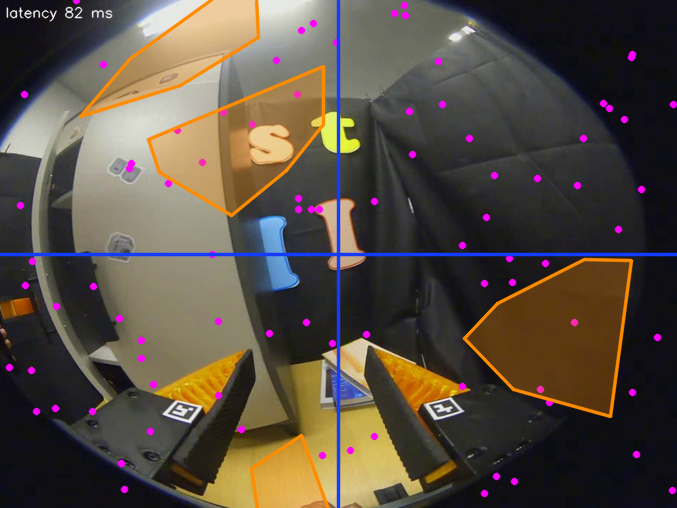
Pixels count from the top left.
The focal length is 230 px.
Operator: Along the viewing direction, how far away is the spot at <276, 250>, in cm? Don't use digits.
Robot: seventy-two centimetres
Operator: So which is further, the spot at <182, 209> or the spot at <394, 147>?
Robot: the spot at <394, 147>
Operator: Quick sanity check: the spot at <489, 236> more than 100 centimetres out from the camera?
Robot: no
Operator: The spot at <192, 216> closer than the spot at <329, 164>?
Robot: yes
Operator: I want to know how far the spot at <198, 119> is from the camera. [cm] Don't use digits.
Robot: twenty-five centimetres
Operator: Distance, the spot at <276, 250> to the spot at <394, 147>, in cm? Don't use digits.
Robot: seventy-one centimetres
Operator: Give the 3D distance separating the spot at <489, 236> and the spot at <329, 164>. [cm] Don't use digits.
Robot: sixty-six centimetres
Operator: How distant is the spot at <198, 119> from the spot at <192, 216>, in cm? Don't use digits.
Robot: nineteen centimetres
